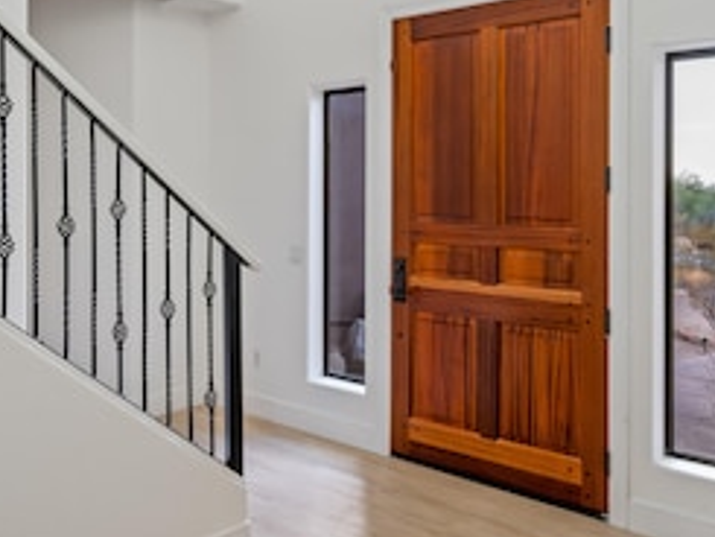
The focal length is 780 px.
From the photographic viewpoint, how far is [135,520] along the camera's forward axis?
2.88 metres

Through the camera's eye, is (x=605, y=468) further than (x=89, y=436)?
Yes

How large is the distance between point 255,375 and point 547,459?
6.98 feet

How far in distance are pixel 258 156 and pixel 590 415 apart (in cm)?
261

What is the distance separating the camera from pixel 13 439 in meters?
2.44

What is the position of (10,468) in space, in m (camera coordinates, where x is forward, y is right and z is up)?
(2.45, -1.08, -0.61)

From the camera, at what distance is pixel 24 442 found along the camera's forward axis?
248 cm

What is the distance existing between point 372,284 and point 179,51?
2.19m

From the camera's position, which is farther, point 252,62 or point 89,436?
point 252,62

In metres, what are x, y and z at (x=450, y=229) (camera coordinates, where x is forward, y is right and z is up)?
(4.27, 0.49, 0.23)

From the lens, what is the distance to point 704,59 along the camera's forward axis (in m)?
3.51

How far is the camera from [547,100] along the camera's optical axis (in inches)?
152

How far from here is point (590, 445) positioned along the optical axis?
3855 millimetres

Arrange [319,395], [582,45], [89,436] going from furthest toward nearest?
[319,395] → [582,45] → [89,436]

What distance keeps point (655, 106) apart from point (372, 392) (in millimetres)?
2230

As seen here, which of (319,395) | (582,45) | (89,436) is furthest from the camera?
(319,395)

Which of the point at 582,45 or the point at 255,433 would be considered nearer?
the point at 582,45

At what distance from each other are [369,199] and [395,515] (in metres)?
1.71

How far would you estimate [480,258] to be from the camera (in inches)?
165

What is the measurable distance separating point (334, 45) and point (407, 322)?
1.72 metres

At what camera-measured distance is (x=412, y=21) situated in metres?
4.29

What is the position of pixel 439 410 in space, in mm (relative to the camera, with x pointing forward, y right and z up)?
(4426, 427, -744)

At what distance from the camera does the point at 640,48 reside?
3516 mm
